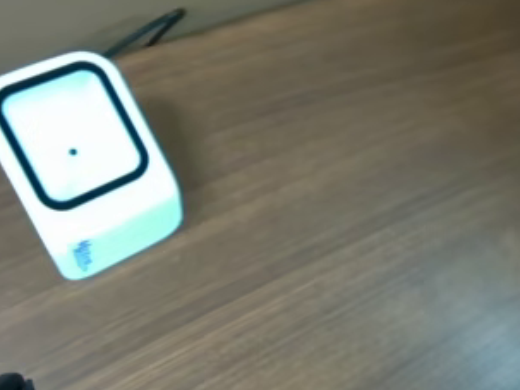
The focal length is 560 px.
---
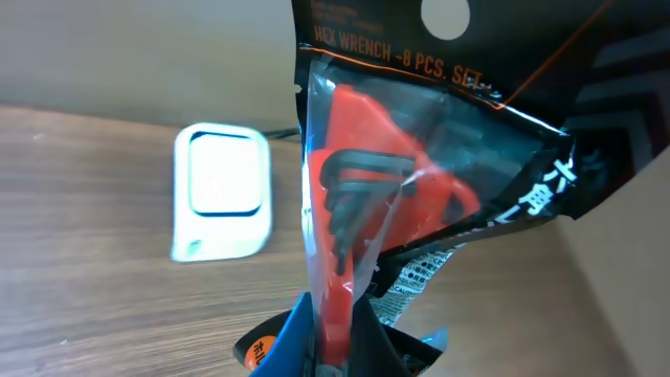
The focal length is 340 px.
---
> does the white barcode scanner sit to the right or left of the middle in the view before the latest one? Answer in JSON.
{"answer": "left"}
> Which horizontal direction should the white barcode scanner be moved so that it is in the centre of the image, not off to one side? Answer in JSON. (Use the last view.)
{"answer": "right"}
